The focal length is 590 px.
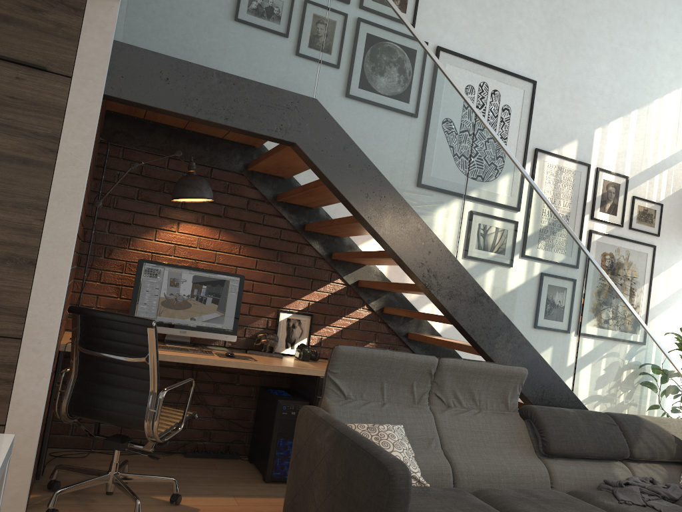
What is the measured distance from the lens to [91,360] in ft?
9.65

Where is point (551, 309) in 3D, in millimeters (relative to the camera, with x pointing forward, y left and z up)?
(3880, -1380, -348)

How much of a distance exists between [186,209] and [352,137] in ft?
4.67

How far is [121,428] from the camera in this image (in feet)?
12.9

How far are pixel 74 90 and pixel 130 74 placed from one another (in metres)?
0.32

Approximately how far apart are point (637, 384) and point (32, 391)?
12.5 ft

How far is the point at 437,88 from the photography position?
3553 mm

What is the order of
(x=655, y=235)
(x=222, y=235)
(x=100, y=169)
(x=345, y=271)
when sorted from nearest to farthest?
(x=100, y=169) → (x=222, y=235) → (x=345, y=271) → (x=655, y=235)

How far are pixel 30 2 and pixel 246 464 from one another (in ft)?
9.95

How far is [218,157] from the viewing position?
165 inches

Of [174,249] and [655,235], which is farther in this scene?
[655,235]

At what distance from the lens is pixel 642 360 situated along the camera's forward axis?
13.8 feet

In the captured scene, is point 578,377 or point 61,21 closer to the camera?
point 61,21

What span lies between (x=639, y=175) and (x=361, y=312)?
3242 millimetres

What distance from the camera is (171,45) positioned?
2951 mm

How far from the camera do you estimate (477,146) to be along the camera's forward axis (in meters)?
3.66

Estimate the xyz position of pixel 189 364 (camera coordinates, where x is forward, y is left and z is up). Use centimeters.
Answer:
(411, 105, -75)

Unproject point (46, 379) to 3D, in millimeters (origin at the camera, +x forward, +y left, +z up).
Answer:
(2543, 1269, -532)

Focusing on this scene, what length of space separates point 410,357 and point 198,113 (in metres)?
1.70

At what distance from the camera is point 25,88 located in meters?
2.52

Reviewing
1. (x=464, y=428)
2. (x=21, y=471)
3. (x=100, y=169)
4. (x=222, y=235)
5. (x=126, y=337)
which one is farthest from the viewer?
(x=222, y=235)

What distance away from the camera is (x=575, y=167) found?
5462mm

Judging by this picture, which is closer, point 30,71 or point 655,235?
point 30,71
